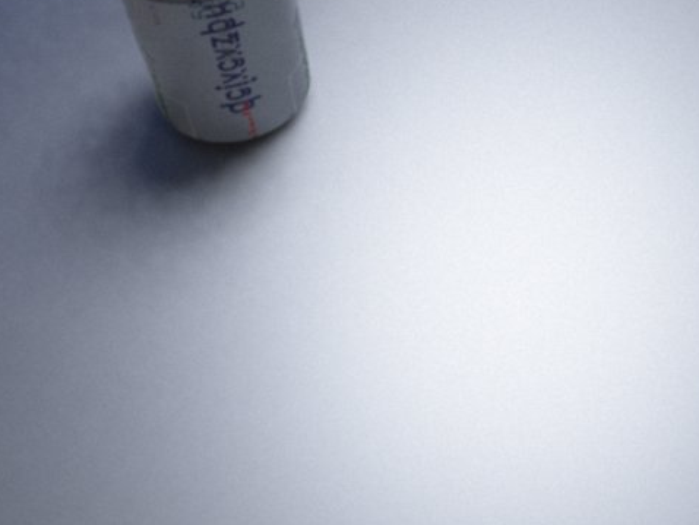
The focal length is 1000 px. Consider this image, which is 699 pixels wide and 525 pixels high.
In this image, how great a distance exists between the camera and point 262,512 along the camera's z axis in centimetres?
43.9

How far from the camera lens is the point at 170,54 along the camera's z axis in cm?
50.2

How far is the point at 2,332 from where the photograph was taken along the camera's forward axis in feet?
1.647

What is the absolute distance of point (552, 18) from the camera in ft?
1.949

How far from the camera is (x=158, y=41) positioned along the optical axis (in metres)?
0.498

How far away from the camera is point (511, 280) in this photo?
493 mm

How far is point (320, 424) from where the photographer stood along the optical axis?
0.459m

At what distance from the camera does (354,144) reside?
21.70 inches
